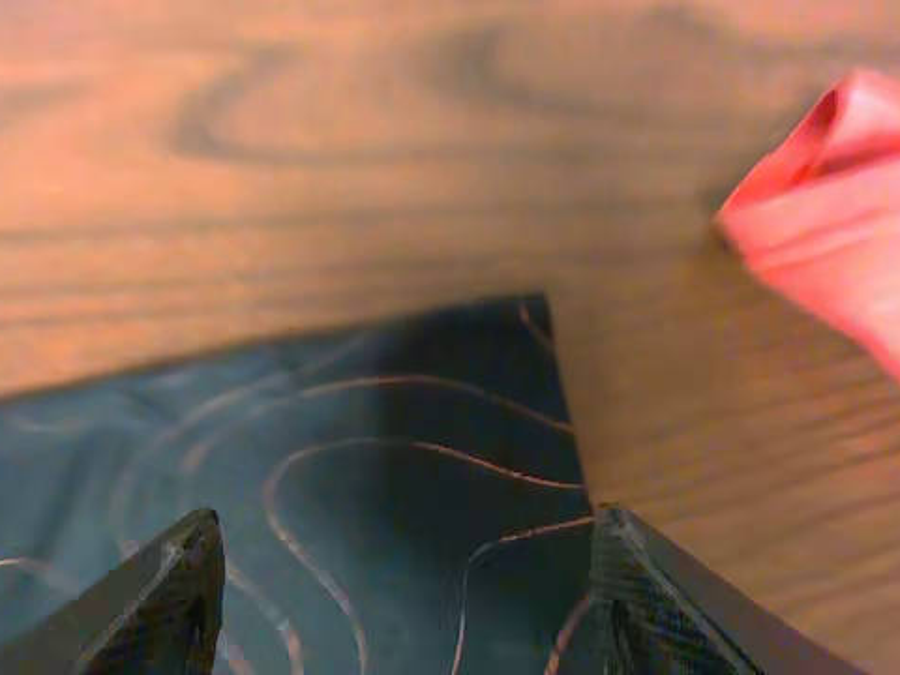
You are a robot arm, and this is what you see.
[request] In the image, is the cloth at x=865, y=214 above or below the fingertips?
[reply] above
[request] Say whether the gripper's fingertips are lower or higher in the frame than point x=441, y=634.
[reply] higher
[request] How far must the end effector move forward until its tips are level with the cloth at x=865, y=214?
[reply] 7.7 cm
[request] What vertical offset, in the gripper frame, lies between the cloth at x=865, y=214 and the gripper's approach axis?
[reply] up: 3.6 cm
